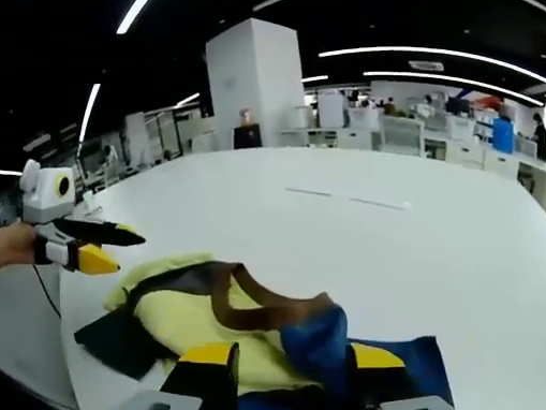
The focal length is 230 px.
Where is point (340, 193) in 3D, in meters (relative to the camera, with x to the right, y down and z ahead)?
(0.147, -0.027, 0.483)

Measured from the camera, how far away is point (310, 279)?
0.818 feet

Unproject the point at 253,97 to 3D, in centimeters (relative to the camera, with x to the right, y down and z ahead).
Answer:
(-27.0, -145.3, 280.4)

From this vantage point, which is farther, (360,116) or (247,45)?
(247,45)

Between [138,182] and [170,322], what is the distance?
1.194 m

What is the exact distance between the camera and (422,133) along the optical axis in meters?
1.710

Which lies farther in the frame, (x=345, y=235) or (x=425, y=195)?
(x=425, y=195)

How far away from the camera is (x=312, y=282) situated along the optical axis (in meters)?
0.244

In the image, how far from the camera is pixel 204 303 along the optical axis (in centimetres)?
20.7

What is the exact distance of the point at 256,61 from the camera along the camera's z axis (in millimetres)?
2612

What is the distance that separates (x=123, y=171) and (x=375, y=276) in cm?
556.6

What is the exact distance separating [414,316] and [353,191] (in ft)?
1.143

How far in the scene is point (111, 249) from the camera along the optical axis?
0.419 meters

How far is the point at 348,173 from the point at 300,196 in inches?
8.72

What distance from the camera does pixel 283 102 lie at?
119.21 inches

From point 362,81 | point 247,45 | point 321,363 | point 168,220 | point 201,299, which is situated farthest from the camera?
point 362,81

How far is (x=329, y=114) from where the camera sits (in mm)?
2344

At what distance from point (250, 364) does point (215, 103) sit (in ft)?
12.098

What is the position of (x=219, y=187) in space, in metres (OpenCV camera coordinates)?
(-0.160, -0.055, 0.668)

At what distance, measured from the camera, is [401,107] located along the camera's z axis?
4.824 meters

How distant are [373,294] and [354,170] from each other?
19.95 inches

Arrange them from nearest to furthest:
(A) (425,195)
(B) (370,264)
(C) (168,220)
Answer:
1. (B) (370,264)
2. (A) (425,195)
3. (C) (168,220)

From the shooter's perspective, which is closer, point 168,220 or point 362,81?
point 168,220
